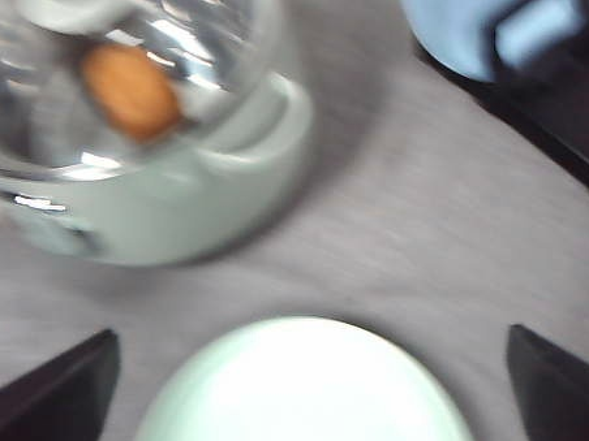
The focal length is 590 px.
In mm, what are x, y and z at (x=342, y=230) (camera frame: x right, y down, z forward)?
(36, 8, 443)

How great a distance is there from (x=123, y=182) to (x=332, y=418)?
0.632ft

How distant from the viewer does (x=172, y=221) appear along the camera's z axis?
0.379m

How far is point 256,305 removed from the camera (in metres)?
0.427

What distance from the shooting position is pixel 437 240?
0.425 meters

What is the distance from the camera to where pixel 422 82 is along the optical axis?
49.7 centimetres

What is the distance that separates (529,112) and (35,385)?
415 mm

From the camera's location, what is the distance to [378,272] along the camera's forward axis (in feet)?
1.382

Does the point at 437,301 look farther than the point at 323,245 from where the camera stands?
No

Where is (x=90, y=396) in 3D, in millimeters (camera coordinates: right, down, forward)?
(-37, 32, 111)

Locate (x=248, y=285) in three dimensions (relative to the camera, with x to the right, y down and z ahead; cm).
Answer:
(-3.4, 4.8, 43.6)

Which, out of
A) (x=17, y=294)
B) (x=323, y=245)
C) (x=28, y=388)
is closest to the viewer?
(x=28, y=388)

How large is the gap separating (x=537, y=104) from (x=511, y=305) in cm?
16.4

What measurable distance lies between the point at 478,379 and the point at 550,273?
8.9 centimetres

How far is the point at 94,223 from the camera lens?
1.215ft

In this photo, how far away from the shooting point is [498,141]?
45.5 centimetres

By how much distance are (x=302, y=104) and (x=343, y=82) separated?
0.159 m

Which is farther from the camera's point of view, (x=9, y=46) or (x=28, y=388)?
(x=9, y=46)

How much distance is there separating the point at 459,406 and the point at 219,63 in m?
0.325

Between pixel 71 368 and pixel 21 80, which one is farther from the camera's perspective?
pixel 21 80

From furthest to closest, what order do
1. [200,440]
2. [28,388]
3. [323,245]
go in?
1. [323,245]
2. [200,440]
3. [28,388]

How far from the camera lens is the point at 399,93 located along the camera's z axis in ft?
1.627

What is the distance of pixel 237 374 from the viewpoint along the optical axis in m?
0.391
